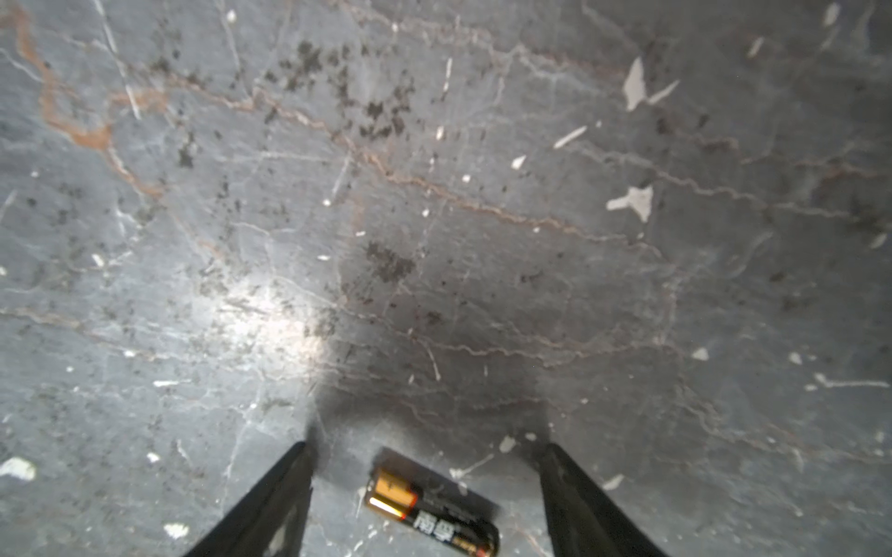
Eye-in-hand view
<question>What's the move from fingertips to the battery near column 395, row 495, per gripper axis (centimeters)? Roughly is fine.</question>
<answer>In the tool frame, the battery is offset from the fingertips by 1 centimetre left, 1 centimetre down and 0 centimetres back.</answer>
